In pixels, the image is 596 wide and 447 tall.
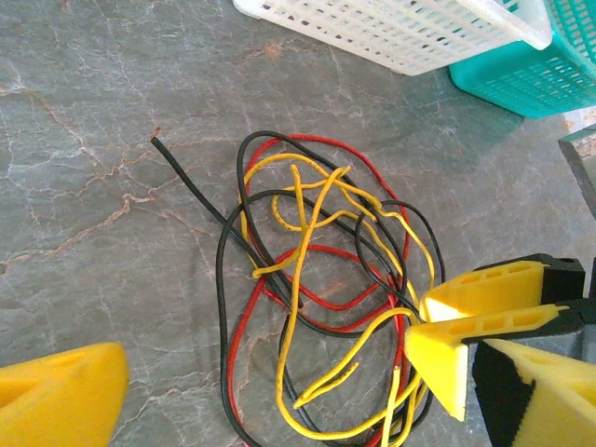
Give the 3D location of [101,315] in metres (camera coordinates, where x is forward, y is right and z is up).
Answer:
(0.154, -0.082, -0.039)

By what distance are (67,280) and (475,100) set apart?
44.1cm

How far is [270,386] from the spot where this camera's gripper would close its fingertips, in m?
0.11

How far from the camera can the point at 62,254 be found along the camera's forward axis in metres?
0.15

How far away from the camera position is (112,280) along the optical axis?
0.16m

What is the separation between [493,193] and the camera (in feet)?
1.26

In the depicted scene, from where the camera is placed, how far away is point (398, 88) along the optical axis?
1.096 ft

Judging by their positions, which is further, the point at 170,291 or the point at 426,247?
the point at 426,247

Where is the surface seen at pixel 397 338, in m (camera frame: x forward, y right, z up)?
(0.247, 0.070, -0.077)

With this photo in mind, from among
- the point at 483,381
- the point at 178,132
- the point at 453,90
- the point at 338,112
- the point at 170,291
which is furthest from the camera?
the point at 453,90

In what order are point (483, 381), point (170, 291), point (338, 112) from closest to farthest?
point (483, 381) → point (170, 291) → point (338, 112)

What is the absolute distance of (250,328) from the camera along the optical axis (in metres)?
0.19

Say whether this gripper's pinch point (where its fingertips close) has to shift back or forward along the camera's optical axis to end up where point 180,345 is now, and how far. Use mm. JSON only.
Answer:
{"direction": "forward", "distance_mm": 75}

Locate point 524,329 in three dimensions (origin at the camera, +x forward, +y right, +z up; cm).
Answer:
(13.2, 8.4, -3.8)

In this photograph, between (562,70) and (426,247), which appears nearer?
(426,247)

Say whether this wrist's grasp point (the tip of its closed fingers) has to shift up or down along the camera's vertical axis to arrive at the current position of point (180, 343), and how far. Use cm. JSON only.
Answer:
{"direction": "down", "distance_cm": 2.0}

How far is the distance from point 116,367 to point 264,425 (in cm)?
11.4

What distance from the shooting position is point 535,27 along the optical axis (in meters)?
0.28

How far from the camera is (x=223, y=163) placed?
8.19 inches

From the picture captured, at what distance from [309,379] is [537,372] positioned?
0.15 meters

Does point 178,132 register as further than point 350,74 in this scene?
No

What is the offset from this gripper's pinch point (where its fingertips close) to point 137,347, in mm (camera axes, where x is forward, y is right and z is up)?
(65, -69, -19)

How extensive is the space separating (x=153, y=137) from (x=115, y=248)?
0.06 meters

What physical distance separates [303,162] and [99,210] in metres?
0.13

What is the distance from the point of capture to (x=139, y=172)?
0.18 metres

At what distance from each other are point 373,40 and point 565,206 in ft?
1.30

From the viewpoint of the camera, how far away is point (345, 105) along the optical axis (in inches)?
11.22
